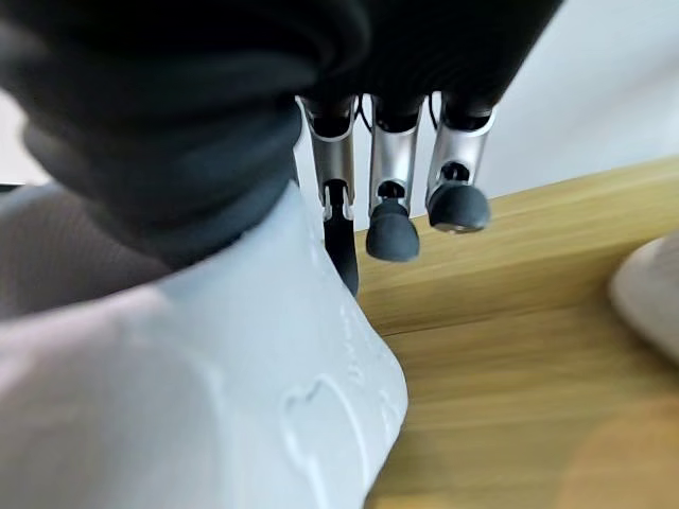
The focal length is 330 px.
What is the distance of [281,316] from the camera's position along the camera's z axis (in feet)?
0.222

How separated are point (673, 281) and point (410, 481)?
0.137 meters

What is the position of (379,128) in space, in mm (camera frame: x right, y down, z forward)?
(18, -48, 115)

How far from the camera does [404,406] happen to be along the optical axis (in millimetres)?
128

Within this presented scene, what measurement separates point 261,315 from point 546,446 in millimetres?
108

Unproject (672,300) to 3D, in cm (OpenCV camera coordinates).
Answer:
(14.2, 1.3, 13.6)

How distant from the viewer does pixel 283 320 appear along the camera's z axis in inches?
2.67

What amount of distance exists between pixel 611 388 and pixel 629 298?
0.206 feet

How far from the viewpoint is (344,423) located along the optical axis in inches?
3.32

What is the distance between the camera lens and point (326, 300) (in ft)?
0.276

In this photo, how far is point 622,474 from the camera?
0.093 metres

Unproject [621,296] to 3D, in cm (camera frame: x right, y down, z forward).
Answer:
(14.5, 1.3, 16.4)

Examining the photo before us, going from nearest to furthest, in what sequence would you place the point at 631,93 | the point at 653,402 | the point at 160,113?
the point at 160,113
the point at 653,402
the point at 631,93

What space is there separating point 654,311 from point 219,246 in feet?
0.595

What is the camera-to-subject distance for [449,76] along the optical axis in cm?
6.8

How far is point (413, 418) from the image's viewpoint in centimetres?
14.1

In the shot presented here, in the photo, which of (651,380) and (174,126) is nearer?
(174,126)

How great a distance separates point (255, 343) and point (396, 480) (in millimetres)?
93

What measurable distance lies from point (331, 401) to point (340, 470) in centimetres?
1.7

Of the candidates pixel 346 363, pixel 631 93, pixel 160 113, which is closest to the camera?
pixel 160 113

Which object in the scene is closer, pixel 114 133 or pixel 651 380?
pixel 114 133

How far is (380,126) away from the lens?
4.49 inches
